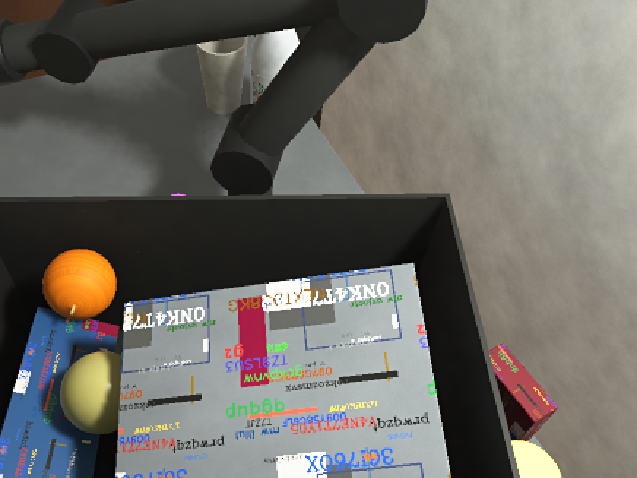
In camera coordinates, the box at (x=279, y=412) has a depth of 45.0 centimetres.
Comparing how far the ball at (x=92, y=392) and the cup at (x=222, y=72) are from the camera, the nearer is the ball.
From the ball at (x=92, y=392) to the cup at (x=222, y=72) it is 51.1 centimetres.
The box at (x=279, y=412) and pixel (x=157, y=471) are 8.8 centimetres apart.
Along the camera's viewing axis, pixel (x=157, y=471) is 44.3 centimetres out.
The camera is separated from pixel (x=24, y=181) by 84.8 centimetres.
The photo places pixel (x=377, y=293) at a depth of 48.1 centimetres.
Pixel (x=630, y=386) appears at a camera distance of 81.0 centimetres.
